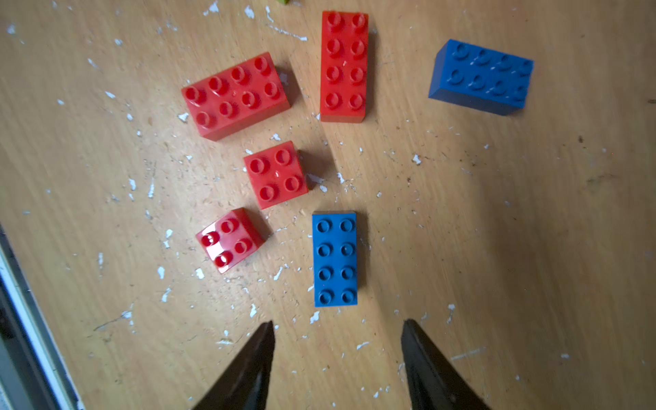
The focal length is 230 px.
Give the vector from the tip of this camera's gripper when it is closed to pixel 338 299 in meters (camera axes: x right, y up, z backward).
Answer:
(0.004, -0.014, -0.070)

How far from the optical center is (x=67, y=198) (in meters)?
0.171

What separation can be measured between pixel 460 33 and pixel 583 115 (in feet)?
0.385

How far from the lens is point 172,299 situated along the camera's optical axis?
0.589 ft

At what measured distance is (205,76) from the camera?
168mm

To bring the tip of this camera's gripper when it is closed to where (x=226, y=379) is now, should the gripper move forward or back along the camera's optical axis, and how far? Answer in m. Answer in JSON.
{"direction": "back", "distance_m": 0.025}

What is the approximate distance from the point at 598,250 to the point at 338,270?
22.0cm

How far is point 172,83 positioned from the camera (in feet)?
0.549

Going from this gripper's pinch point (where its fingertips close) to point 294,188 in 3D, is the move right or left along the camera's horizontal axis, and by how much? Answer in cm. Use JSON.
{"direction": "left", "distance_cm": 2.4}

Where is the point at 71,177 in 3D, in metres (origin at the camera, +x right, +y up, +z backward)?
(-0.193, 0.018, -0.170)

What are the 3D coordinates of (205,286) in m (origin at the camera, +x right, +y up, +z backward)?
(-0.100, -0.061, -0.180)

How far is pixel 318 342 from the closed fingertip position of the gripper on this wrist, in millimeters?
108

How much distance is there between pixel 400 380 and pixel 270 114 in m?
0.225

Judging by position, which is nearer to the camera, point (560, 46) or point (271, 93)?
point (271, 93)

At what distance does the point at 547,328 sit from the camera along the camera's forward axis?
0.638ft

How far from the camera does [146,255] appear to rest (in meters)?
0.176

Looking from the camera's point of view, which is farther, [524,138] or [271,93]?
[524,138]

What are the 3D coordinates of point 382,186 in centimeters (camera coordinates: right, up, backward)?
(3.9, 1.2, -17.9)

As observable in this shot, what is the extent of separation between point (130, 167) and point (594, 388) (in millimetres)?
421

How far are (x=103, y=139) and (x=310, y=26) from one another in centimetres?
17.0

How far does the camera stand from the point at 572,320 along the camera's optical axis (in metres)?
0.195

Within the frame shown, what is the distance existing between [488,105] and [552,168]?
0.078m

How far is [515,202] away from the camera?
0.185m

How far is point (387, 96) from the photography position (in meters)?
0.174

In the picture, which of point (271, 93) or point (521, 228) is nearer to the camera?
point (271, 93)
